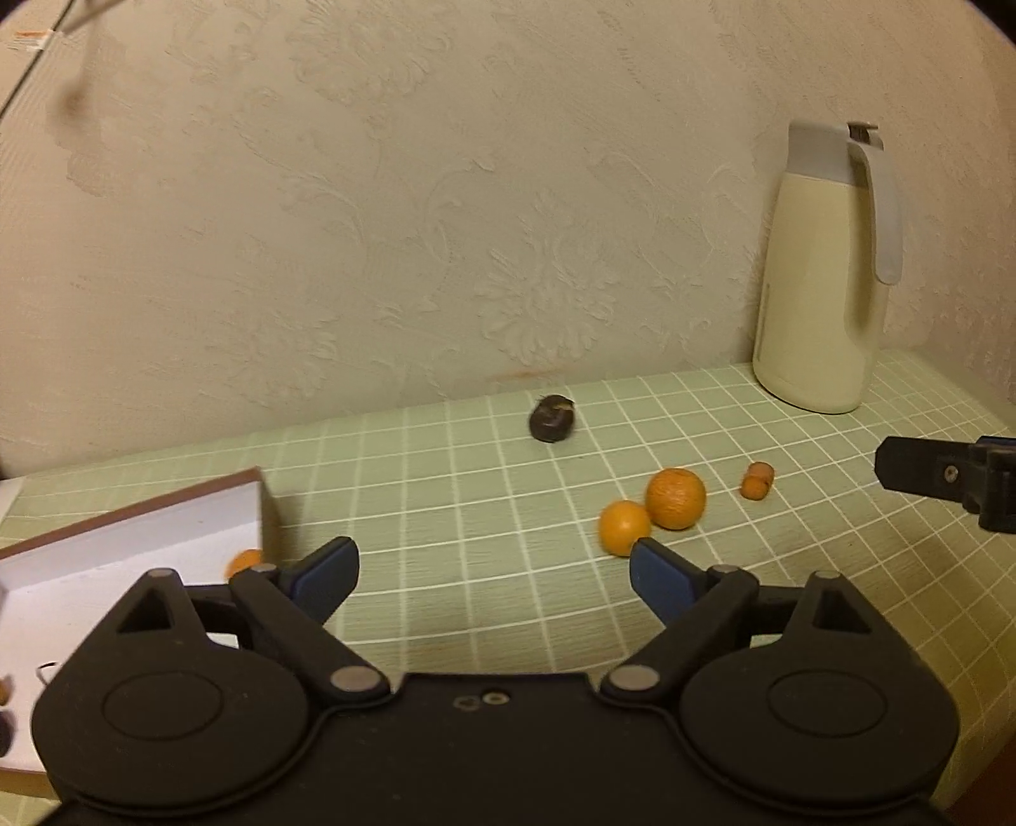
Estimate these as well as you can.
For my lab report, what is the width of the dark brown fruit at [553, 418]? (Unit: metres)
It measures about 0.037 m.
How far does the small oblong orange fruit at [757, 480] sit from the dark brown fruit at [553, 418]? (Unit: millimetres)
Just about 162 mm.
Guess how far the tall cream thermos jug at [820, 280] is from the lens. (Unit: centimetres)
Around 32.0 cm.
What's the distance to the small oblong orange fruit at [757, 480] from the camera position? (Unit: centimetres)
29.0 cm.
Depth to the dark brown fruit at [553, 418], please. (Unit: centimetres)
36.7 cm or so.
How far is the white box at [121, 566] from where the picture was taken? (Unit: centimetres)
Roughly 26.9 cm from the viewpoint.
